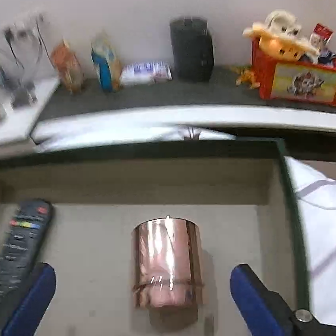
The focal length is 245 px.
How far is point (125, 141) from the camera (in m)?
0.175
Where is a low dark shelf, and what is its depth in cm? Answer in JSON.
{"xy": [185, 93], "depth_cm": 76.8}
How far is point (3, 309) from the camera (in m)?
0.072
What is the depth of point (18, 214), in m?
0.215
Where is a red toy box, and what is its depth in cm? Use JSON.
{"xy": [299, 78], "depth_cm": 58.3}
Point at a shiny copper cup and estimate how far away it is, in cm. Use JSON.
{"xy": [167, 262], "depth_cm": 13.0}
